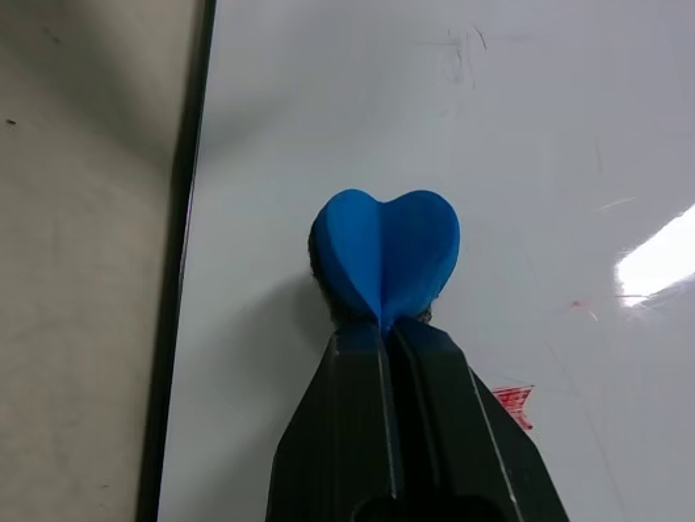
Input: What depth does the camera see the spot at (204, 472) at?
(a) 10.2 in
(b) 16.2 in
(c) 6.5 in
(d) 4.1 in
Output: d
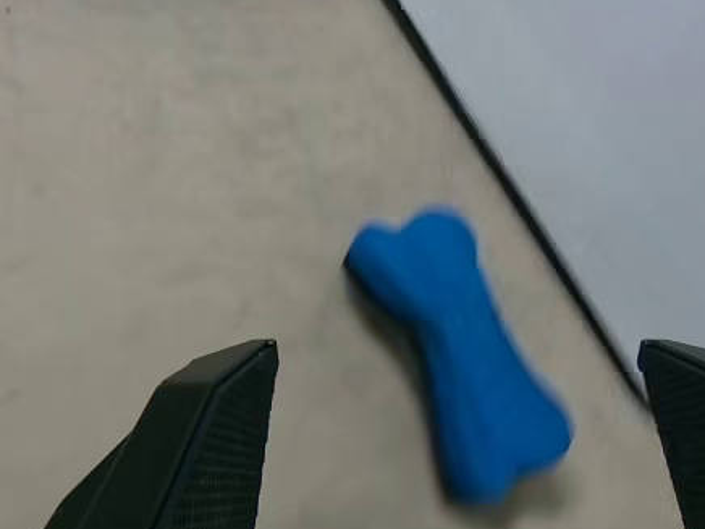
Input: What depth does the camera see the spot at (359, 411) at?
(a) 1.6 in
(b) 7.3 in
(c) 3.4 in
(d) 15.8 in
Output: b
